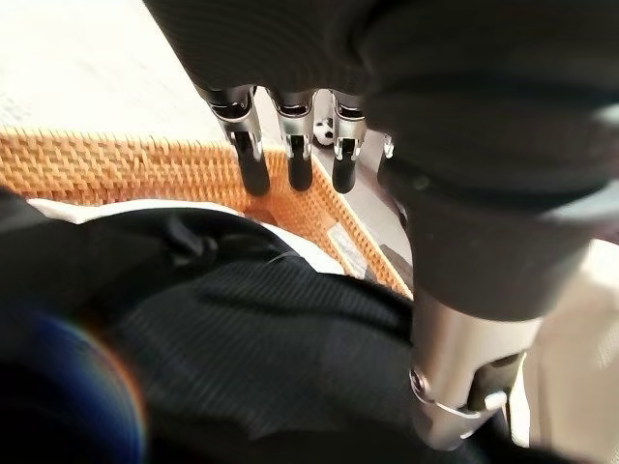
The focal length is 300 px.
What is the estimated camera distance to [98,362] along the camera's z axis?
0.436 feet

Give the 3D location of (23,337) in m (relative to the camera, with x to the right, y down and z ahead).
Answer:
(-0.127, 0.038, 0.131)

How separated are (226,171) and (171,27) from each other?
23.8cm

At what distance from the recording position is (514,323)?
0.217ft

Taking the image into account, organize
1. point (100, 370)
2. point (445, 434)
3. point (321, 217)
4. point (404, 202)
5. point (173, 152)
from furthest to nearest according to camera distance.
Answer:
point (321, 217) > point (173, 152) > point (100, 370) > point (445, 434) > point (404, 202)

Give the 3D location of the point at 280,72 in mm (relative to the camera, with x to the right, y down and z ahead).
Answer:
(-9, -41, 70)

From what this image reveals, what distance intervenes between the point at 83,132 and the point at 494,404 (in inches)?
10.49

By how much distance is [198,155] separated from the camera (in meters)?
0.266

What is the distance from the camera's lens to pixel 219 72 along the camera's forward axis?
3.00 inches

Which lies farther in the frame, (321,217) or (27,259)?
(321,217)

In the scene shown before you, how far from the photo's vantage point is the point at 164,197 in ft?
0.865

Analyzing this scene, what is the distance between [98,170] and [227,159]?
10.4cm

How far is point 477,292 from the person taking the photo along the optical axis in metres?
0.064

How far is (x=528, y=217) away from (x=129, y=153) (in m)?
0.258

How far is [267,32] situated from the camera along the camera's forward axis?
61mm

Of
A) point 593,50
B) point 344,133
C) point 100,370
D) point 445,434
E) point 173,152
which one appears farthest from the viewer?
point 173,152

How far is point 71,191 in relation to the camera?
0.212m

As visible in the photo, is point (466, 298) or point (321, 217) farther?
point (321, 217)

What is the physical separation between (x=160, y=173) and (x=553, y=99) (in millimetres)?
266

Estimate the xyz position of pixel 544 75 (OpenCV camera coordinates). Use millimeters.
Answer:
(29, -22, 40)

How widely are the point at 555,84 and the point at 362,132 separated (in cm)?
12.6

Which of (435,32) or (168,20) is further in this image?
(168,20)

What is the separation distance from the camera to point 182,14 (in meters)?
0.064
